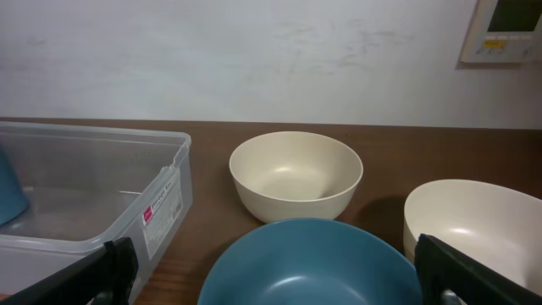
Q: If a crop mistakenly cut the blue cup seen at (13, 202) out of the photo, which half was removed, right or left?
A: left
Q: If you had to nudge the blue cup out of the gripper's reach, which direction, left or right, in the camera frame would you nudge it?
A: left
